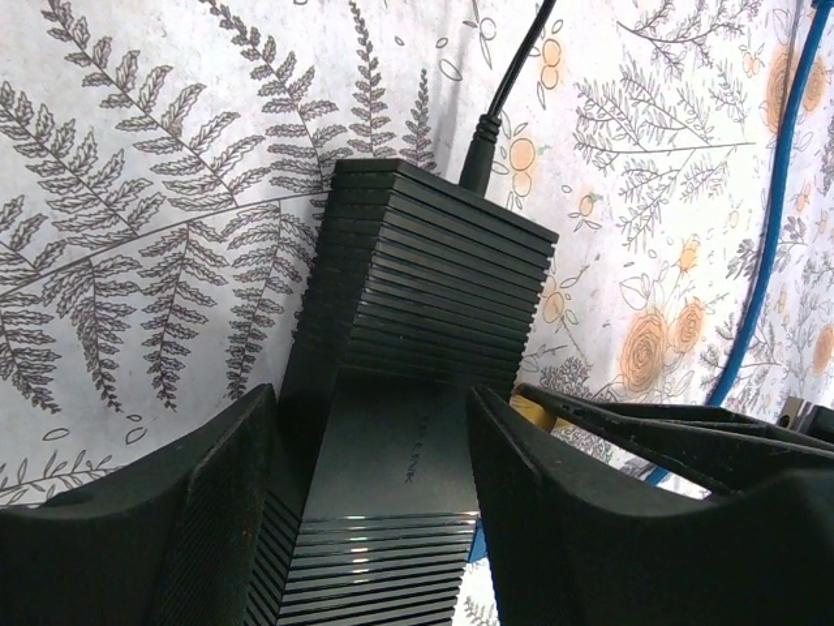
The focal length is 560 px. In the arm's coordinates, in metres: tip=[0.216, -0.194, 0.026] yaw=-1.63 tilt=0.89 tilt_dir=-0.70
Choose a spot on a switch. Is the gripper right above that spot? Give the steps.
Switch: pixel (418, 292)
Where the gripper would land: (372, 389)
Gap right in the picture ≈ 0.009 m
Gap up in the picture ≈ 0.026 m
Picture right, in the arm's axes = (cos(yaw), sin(yaw)) = (cos(-1.63), sin(-1.63)) = (-0.059, -0.998)
Picture up, in the arm's axes = (-sin(yaw), cos(yaw)) = (0.998, -0.059)
Move = gap right * picture right + gap up * picture up = 0.009 * (-0.059, -0.998) + 0.026 * (0.998, -0.059) = (0.025, -0.011) m
Goal = tip + move = (0.216, -0.194) + (0.025, -0.011) = (0.241, -0.205) m
Distance to move = sqrt(0.025^2 + (-0.011)^2) = 0.027 m
Lined up (within 0.02 m)? 0.027 >= 0.02, so no
